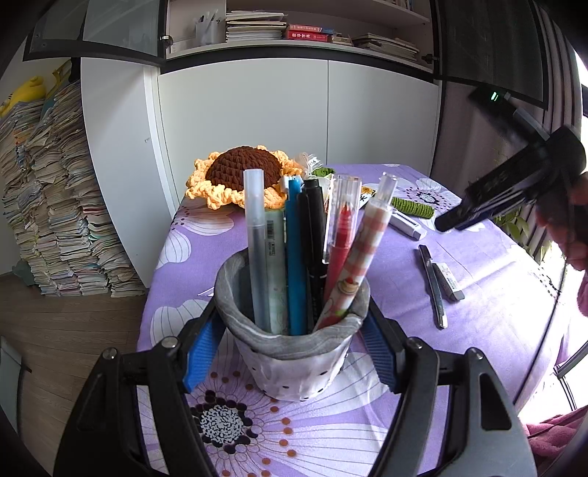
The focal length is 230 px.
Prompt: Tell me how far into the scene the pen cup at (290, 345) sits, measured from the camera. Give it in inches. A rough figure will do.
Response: 3 inches

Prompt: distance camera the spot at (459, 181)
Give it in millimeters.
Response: 763 millimeters

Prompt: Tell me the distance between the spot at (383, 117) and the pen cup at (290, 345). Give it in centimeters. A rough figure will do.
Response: 84 centimeters

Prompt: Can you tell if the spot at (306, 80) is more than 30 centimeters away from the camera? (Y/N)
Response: Y

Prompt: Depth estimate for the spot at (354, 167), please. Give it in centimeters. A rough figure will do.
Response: 52 centimeters

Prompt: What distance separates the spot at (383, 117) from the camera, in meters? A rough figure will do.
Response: 0.68 meters

